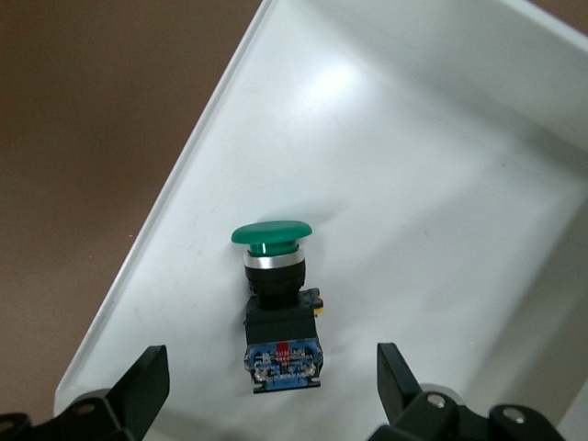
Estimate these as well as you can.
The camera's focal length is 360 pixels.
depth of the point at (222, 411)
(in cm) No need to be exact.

20 centimeters

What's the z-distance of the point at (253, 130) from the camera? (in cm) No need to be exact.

19 centimeters

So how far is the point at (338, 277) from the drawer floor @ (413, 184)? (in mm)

65 millimeters

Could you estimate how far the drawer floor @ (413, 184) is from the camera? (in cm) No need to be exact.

19 centimeters

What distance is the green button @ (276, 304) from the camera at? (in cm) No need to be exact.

17 centimeters

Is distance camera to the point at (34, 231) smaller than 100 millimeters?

no

